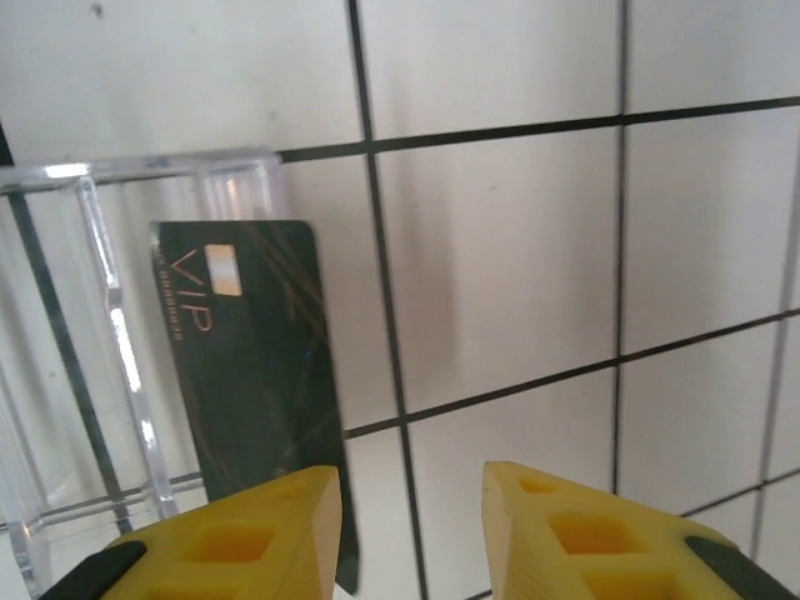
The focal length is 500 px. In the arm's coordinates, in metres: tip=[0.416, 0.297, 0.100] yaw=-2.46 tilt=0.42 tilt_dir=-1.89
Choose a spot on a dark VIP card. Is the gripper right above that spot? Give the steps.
Dark VIP card: at (256, 374)
Spot straight below the gripper: (321, 352)
Gap right in the image ≈ -0.024 m
Gap up in the image ≈ 0.017 m (as if seen from straight overhead; perspective puts the point's pixel below the landing spot)
Image right, in the arm's axes = (cos(yaw), sin(yaw)) = (cos(-2.46), sin(-2.46)) = (-0.777, -0.630)
Image up, in the arm's axes = (-sin(yaw), cos(yaw)) = (0.630, -0.777)
Move = gap right × image right + gap up × image up = -0.024 × (-0.777, -0.630) + 0.017 × (0.630, -0.777) = (0.029, 0.002) m
Target = tip + move = (0.416, 0.297) + (0.029, 0.002) = (0.445, 0.299) m
Distance to move = √(0.029² + 0.002²) = 0.029 m
Lined up (within 0.02 m)? 0.029 ≥ 0.02, so no
